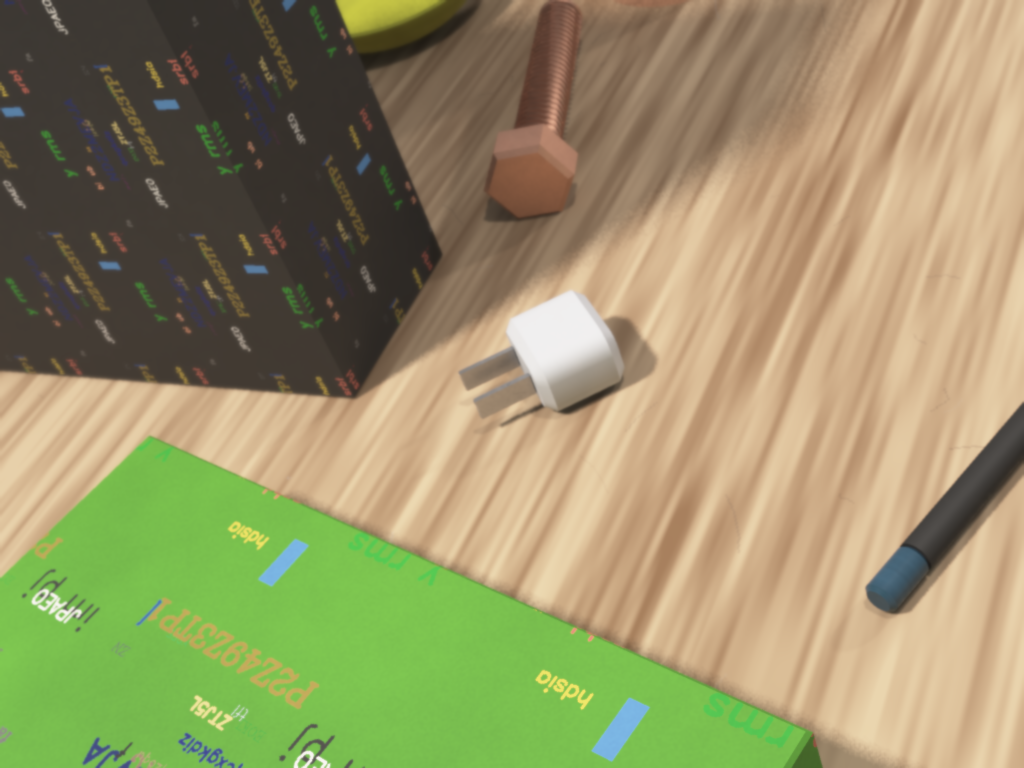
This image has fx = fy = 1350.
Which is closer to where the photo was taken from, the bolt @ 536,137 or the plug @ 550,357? the plug
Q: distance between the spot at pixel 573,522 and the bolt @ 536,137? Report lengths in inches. 5.2 in
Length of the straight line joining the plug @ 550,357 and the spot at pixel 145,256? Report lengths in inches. 4.5 in
